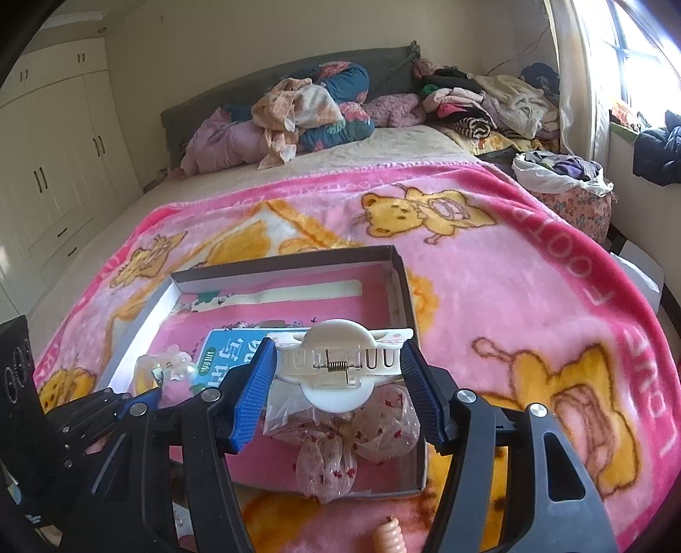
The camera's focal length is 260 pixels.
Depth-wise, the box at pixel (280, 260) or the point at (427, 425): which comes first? point at (427, 425)
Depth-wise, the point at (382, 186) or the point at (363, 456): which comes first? point at (363, 456)
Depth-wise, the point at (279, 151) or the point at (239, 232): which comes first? point at (239, 232)
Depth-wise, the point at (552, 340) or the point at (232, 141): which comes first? point at (552, 340)
